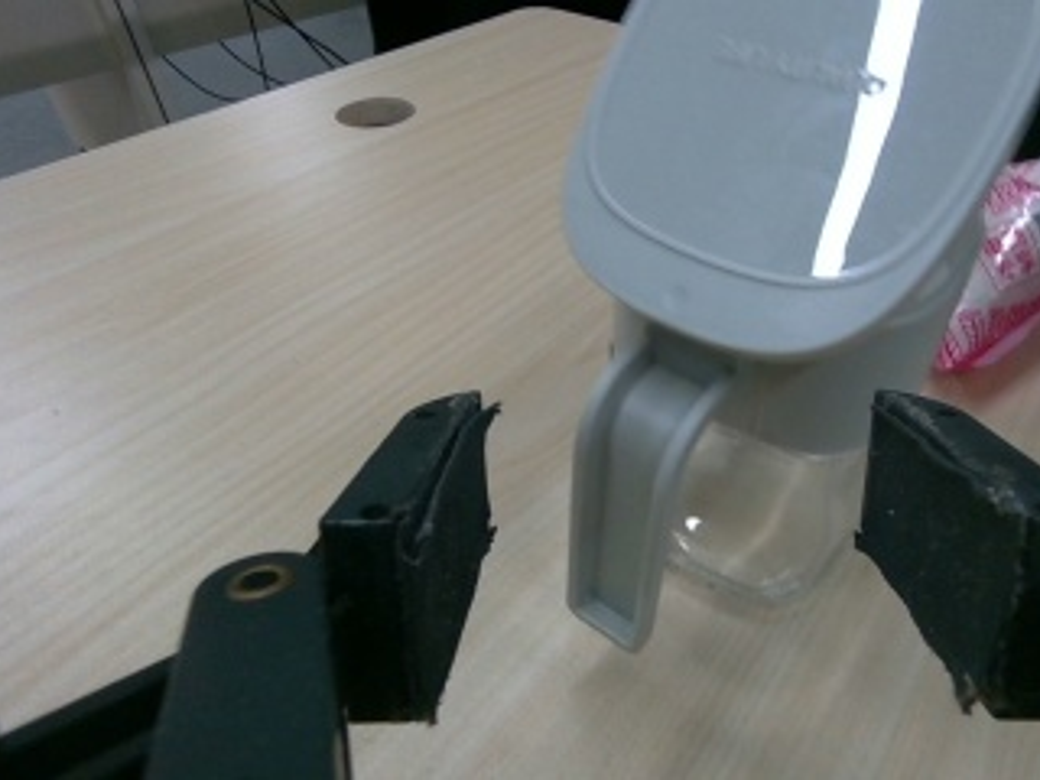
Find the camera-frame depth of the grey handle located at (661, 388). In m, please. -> 0.136 m
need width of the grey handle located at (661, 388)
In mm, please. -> 22 mm
